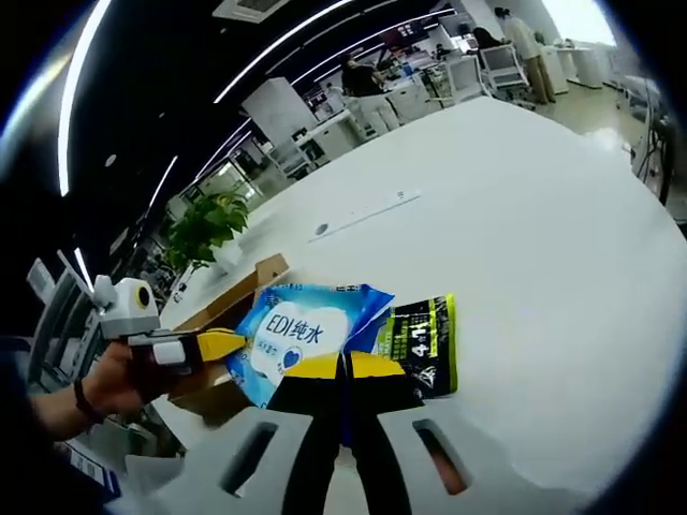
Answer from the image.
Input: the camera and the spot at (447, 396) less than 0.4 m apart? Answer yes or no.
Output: yes
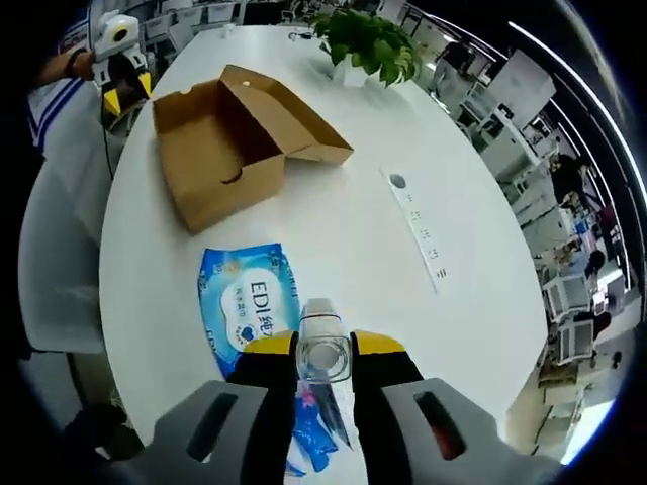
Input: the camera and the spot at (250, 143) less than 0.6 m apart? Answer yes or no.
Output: yes
